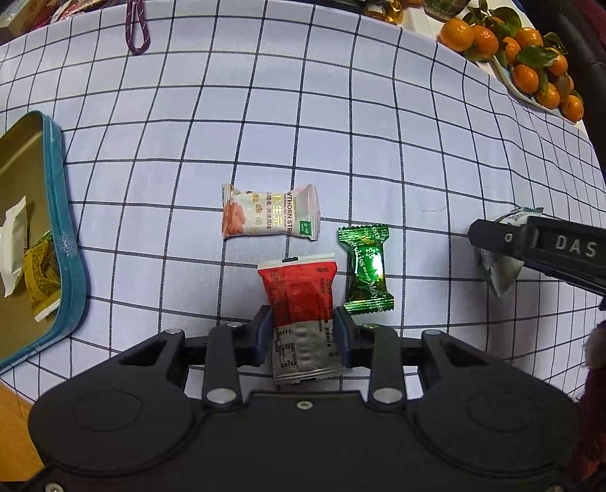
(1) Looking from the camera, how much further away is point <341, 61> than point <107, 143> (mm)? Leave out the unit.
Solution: 29
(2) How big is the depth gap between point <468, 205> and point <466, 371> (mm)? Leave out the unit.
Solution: 144
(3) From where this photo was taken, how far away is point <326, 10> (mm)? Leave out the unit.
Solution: 181
